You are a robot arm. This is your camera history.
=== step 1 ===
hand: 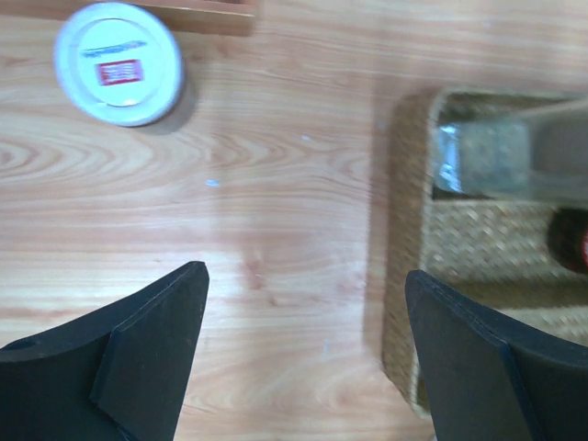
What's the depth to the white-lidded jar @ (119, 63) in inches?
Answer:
8.2 in.
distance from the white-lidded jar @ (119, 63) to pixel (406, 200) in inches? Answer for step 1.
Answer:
8.3 in.
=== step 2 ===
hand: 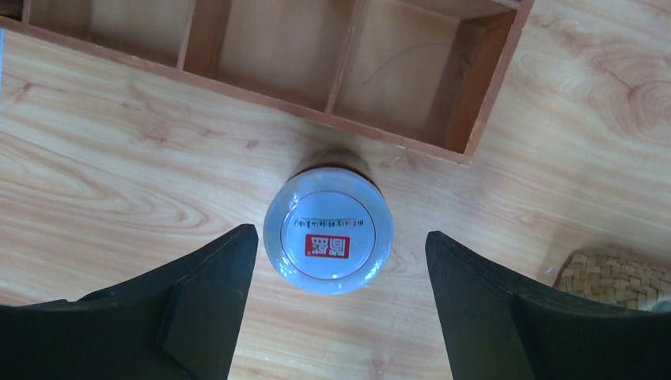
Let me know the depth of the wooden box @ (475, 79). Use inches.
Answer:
8.4 in.
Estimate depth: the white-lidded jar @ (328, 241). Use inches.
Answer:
6.2 in.
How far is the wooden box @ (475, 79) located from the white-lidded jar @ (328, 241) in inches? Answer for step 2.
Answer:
5.5 in.
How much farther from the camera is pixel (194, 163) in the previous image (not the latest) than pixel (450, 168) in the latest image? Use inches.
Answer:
2.6 in.
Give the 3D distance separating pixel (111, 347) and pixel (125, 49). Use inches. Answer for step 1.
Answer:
7.0 in.
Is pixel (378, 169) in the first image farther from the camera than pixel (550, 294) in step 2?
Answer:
Yes.
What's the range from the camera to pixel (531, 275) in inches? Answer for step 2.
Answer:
10.5 in.
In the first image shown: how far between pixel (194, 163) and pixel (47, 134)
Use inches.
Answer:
4.2 in.
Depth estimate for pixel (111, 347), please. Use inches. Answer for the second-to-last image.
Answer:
3.1 in.
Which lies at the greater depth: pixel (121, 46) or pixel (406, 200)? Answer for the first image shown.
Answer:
Pixel (406, 200).
